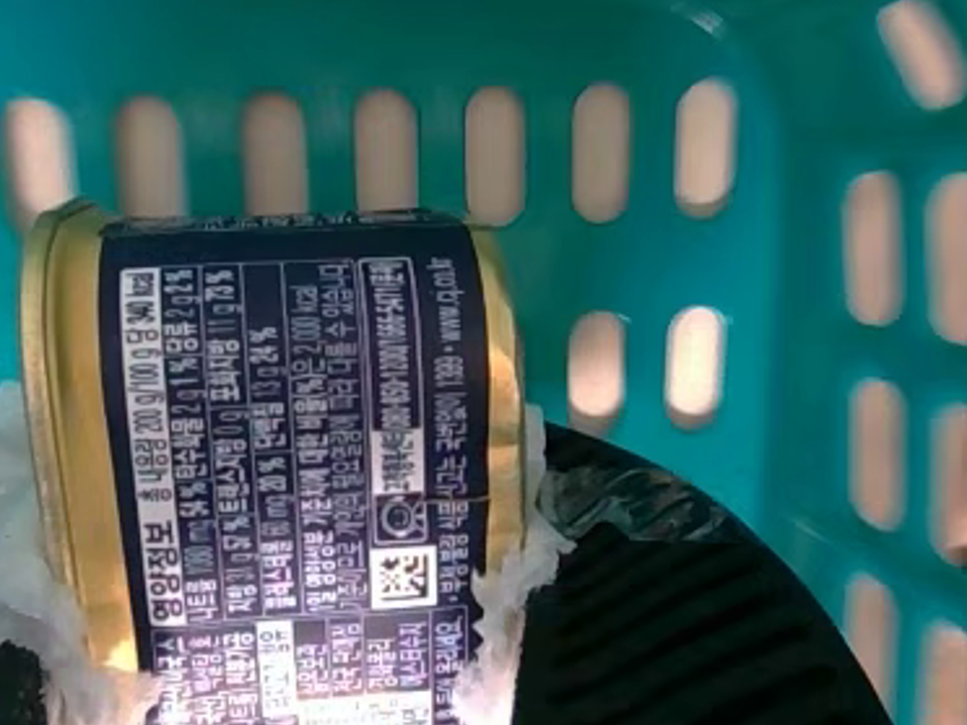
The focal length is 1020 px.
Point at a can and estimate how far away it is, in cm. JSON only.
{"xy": [279, 401], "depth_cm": 10.1}
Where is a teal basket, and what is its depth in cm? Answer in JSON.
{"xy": [827, 123], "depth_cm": 16.5}
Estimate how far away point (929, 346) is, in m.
0.155
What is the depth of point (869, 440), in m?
0.172
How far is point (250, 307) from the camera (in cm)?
10.0
